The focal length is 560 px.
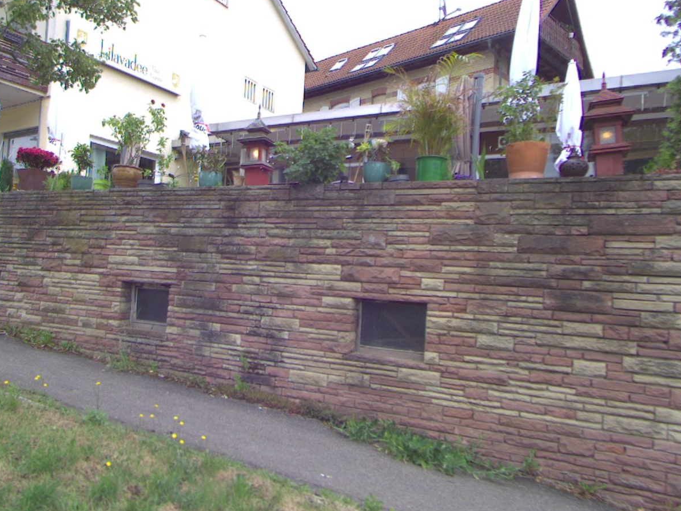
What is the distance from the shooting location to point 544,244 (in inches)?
204

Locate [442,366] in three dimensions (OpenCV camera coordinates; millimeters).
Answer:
(914, 984, 5373)

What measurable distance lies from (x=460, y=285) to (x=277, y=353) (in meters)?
1.96

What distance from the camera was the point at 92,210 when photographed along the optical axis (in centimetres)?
703

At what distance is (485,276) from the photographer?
5.32 meters

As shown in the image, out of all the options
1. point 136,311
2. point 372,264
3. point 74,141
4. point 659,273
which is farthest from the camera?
point 74,141

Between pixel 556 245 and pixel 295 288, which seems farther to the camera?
pixel 295 288

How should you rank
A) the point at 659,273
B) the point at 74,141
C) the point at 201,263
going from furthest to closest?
the point at 74,141
the point at 201,263
the point at 659,273

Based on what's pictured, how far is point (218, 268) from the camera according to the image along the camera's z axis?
6.30m

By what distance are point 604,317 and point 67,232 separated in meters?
6.28

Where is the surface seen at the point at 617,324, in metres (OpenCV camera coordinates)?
(2.21, 0.54, 4.93)

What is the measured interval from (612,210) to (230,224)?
3681mm

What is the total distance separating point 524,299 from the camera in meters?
5.17

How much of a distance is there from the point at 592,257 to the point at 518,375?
44.3 inches

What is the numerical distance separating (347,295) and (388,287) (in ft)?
1.37

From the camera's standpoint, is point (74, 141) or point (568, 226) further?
point (74, 141)

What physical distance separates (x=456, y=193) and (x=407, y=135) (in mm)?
791

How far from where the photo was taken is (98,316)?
22.4 ft

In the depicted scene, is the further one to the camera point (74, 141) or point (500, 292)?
point (74, 141)

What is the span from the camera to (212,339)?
20.3 feet

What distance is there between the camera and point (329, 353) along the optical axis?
18.8ft

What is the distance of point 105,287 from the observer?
685cm

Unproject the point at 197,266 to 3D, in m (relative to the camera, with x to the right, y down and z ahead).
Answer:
(-1.66, 0.13, 6.39)
